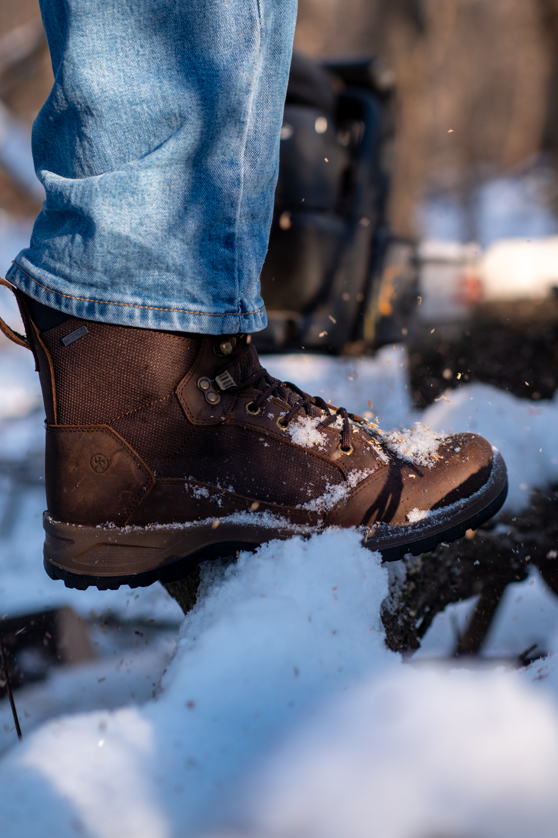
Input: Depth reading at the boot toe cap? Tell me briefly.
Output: About 425 mm.
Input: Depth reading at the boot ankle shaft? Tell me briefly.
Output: About 386 mm.
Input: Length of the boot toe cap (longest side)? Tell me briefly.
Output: Maybe 125 mm.
